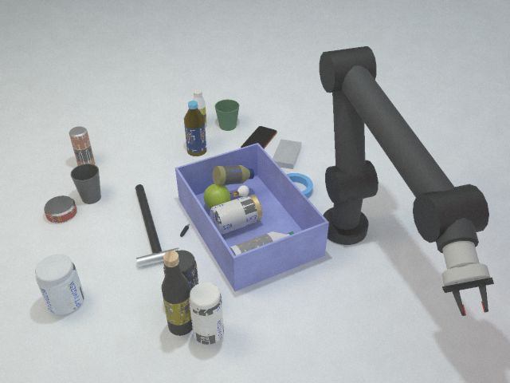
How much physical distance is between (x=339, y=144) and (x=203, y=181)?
1.467ft

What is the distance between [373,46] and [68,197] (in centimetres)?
147.2

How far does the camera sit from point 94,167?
153.7cm

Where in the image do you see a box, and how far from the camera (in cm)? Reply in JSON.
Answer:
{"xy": [287, 153], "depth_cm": 170.2}

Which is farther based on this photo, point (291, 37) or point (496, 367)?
point (291, 37)

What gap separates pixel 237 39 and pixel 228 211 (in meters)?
1.220

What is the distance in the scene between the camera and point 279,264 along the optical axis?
1325mm

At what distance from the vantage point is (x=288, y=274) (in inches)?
53.04

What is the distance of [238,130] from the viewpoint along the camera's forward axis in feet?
6.035

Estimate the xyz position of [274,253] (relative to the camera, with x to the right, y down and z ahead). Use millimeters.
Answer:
(47, 149, 1290)

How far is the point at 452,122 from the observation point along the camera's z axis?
187.5 cm

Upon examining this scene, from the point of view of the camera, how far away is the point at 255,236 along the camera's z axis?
1446mm

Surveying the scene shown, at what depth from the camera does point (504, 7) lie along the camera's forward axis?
104.82 inches

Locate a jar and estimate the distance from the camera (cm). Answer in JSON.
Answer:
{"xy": [206, 313], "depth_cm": 111.4}

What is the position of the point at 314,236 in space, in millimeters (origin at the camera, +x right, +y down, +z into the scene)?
(147, 111, 1325)

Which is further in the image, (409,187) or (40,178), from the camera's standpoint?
(40,178)

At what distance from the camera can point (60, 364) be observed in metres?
1.157

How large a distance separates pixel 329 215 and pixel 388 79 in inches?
34.72

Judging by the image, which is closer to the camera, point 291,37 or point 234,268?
point 234,268
